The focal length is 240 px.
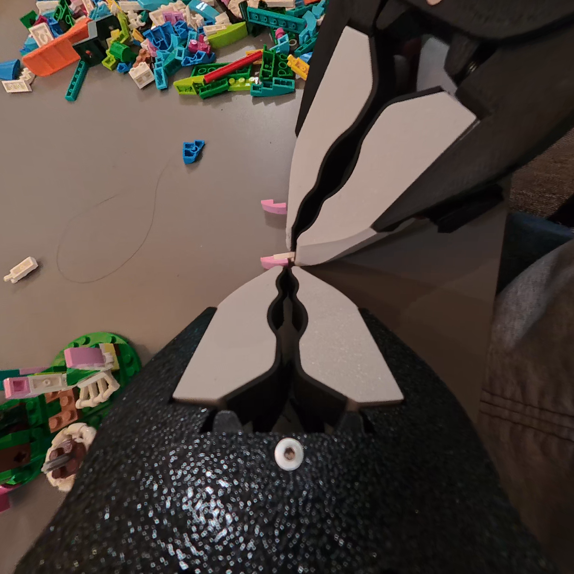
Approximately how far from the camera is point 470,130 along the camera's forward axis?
6.6 centimetres

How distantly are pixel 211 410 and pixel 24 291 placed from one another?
19.9cm

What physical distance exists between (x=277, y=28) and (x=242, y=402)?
266 mm

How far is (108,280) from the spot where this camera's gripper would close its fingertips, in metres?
0.123

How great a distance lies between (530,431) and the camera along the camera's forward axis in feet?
0.484

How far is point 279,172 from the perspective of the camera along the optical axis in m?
0.166

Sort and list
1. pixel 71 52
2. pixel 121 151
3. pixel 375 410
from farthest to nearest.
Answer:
1. pixel 71 52
2. pixel 121 151
3. pixel 375 410

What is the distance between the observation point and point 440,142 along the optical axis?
0.071 meters

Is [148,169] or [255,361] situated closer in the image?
[255,361]

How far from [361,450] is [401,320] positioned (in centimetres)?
9.6

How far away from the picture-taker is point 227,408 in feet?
0.207

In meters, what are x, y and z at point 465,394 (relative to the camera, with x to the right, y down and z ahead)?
(0.089, 0.054, 0.120)

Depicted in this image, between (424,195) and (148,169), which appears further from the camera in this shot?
(148,169)

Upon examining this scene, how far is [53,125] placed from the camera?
20.6cm

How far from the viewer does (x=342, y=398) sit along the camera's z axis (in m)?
0.064

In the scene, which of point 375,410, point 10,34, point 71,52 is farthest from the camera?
point 10,34

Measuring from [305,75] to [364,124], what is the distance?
0.417 feet

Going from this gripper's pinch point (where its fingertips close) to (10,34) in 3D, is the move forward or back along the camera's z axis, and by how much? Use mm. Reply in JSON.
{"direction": "forward", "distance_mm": 103}

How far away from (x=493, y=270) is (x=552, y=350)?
0.071m

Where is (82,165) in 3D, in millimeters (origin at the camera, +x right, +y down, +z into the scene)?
(-162, -96, 191)

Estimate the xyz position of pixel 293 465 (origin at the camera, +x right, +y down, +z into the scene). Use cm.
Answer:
(0.1, 3.8, 5.1)

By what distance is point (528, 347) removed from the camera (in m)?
0.167

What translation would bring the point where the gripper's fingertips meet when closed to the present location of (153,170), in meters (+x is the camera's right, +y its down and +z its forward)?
(-0.101, -0.078, 0.037)

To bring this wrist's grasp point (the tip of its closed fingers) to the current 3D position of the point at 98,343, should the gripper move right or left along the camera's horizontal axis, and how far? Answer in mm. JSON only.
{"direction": "left", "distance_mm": 116}

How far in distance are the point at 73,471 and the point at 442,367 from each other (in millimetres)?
186

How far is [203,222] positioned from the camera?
164mm

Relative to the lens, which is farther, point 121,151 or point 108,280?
point 121,151
